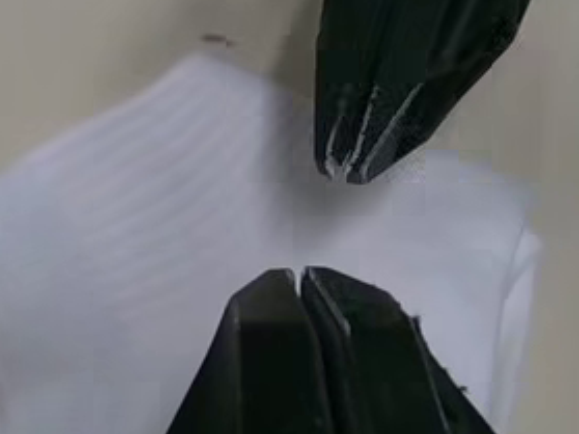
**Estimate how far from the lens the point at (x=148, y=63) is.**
21 centimeters

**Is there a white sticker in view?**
No

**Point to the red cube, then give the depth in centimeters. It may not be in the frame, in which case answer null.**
null

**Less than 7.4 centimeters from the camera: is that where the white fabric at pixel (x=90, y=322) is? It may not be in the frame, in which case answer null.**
No

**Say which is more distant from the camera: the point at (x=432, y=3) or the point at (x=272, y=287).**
The point at (x=432, y=3)

